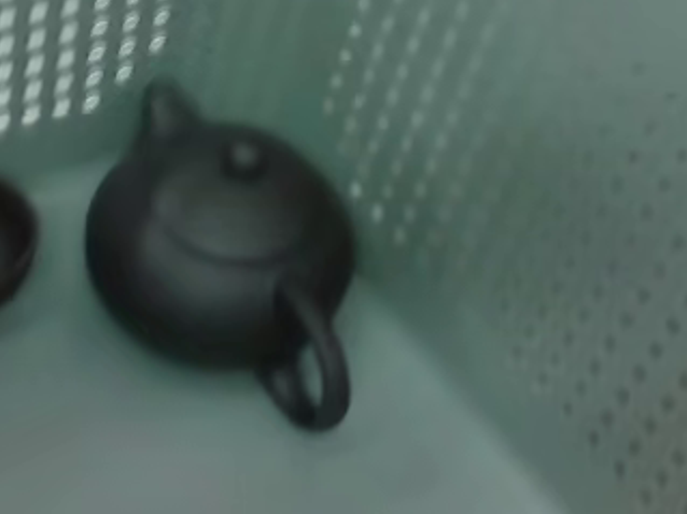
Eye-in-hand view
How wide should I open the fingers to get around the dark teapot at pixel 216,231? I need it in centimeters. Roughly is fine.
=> Around 8 cm across.
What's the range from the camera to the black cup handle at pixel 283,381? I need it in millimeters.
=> Depth: 381 mm.
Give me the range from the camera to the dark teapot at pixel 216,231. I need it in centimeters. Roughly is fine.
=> About 37 cm from the camera.
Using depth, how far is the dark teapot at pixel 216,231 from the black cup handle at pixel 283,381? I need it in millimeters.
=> Somewhere around 50 mm.
